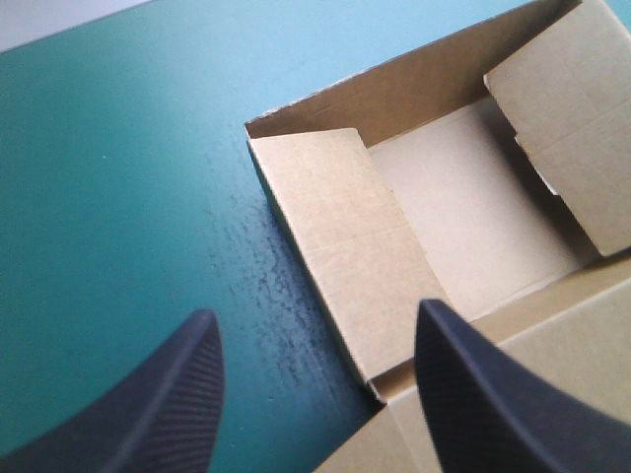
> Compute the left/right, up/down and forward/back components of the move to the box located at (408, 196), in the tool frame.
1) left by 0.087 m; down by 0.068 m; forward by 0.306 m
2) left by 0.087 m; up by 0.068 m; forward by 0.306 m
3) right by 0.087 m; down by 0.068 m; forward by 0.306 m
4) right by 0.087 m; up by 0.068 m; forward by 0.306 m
3
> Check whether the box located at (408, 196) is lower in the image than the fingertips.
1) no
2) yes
1
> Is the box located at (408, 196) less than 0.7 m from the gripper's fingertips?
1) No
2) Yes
2
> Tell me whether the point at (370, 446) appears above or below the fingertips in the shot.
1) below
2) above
1
